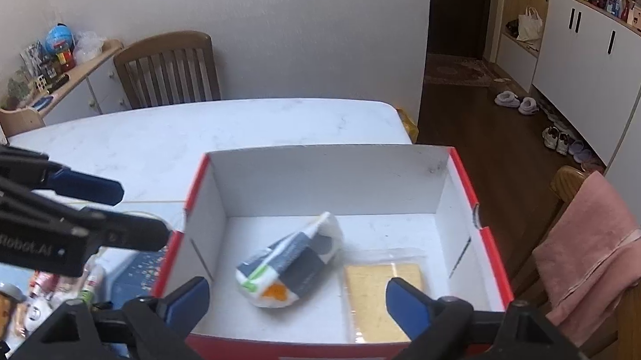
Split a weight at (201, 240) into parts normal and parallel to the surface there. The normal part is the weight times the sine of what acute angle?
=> About 0 degrees.
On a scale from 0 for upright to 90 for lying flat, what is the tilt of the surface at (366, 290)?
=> About 89 degrees.
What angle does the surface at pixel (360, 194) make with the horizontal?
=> About 88 degrees.
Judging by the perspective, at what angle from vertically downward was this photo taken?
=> About 48 degrees.
